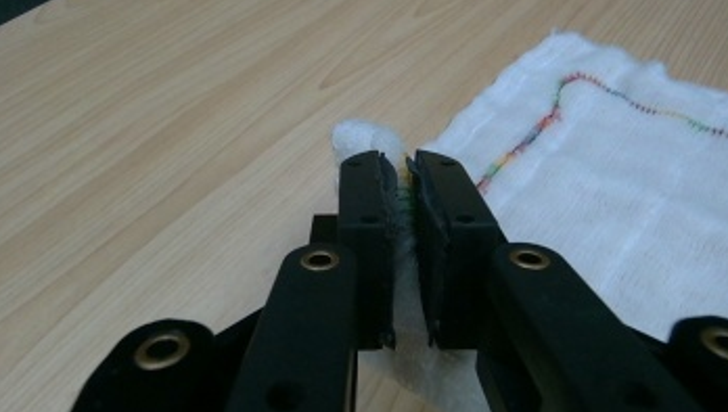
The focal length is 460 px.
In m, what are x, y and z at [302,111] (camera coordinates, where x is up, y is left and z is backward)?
(0.046, 0.030, -0.221)

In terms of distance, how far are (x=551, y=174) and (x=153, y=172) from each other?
0.574 feet

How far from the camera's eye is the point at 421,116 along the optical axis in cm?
21.6

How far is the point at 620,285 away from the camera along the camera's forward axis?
6.47 inches

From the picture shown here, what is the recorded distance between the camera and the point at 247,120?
0.219m

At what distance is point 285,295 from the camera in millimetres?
66

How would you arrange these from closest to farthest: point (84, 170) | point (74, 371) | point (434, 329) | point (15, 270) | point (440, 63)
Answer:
point (434, 329)
point (74, 371)
point (15, 270)
point (84, 170)
point (440, 63)

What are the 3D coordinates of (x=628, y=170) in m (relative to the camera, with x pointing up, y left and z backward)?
(0.015, -0.112, -0.190)

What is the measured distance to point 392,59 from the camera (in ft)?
0.783

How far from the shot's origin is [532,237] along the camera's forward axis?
0.178m

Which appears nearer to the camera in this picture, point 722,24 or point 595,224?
point 595,224

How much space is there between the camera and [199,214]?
191 mm

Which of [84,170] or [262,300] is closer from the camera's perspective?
[262,300]

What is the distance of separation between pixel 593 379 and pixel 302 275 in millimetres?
42

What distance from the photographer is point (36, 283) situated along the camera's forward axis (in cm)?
17.7

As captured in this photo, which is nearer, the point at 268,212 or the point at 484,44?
the point at 268,212

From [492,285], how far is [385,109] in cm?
15.8

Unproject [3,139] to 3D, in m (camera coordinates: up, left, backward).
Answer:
(0.032, 0.174, -0.218)

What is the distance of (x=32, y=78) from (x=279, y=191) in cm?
16.0

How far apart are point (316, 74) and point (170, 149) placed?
8.1cm

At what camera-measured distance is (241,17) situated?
263 mm

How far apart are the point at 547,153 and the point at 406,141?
0.062m

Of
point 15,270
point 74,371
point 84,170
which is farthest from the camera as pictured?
point 84,170
